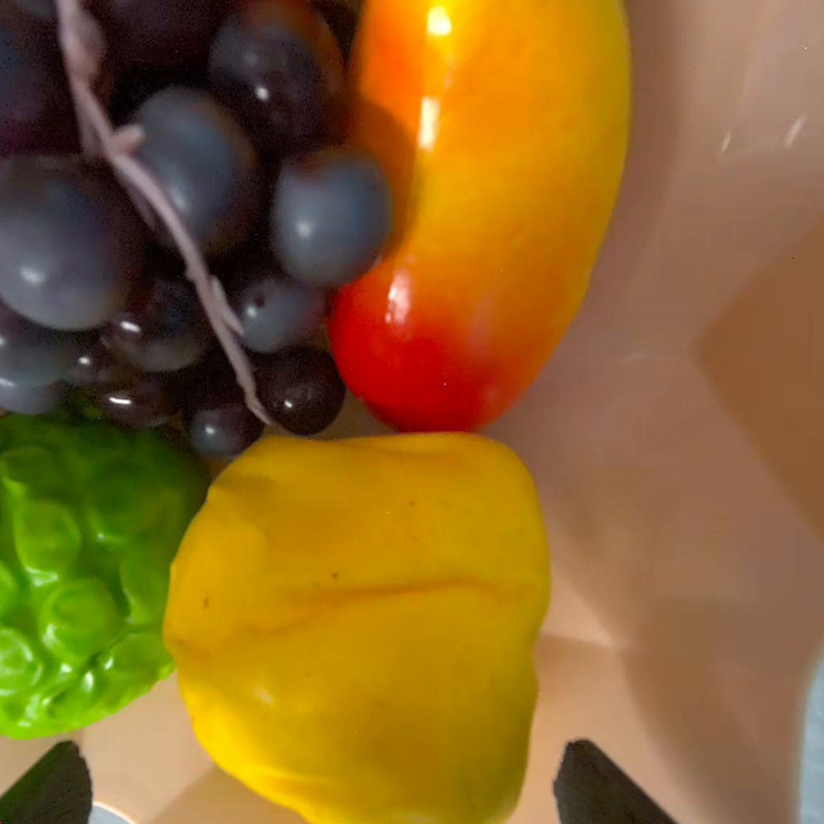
Should someone behind the camera, looking the same way, grab the lime-green fruit @ [49, 529] with their right or left hand to avoid reaching across their body?
Left.

In the image, which direction should the lime-green fruit @ [49, 529] be nudged to increase its distance from the yellow fruit @ [362, 575], left or right?
Left.

